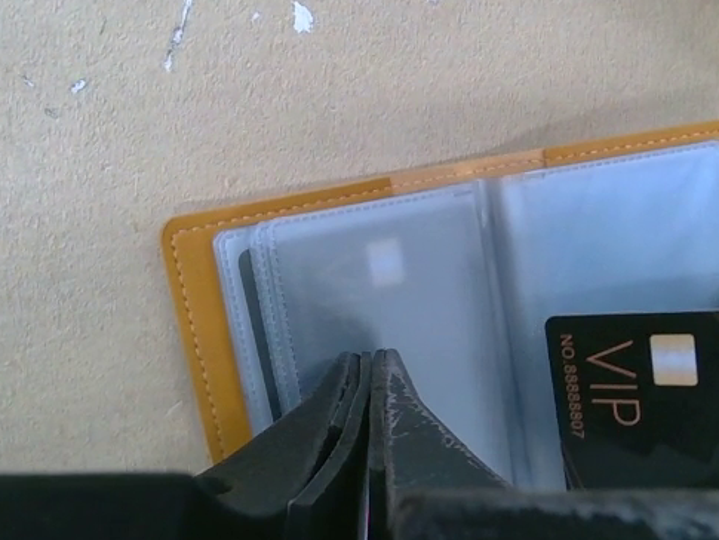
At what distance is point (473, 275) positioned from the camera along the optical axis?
16.3 centimetres

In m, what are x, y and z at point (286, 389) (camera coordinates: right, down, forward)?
(-0.017, 0.029, 0.156)

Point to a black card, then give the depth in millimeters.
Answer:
[715,408], 124 millimeters

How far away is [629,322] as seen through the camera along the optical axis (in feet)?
0.422

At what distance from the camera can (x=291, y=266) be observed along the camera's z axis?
0.152 m

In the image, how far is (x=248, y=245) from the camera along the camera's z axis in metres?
0.150

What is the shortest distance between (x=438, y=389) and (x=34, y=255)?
0.100m

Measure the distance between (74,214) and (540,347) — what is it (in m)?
0.118

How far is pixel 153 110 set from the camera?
148 millimetres

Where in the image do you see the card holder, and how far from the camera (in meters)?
(613,224), 0.160 meters

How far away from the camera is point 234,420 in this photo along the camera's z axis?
0.156 metres

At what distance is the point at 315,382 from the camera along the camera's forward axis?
15.7 cm

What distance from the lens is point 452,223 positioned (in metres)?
0.160

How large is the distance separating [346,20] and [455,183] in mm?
49

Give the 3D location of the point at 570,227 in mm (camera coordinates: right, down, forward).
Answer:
(54, -11, 161)

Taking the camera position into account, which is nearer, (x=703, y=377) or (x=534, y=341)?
(x=703, y=377)

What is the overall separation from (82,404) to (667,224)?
150mm

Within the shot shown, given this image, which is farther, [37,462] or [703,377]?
[37,462]

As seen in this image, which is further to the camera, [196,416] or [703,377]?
[196,416]
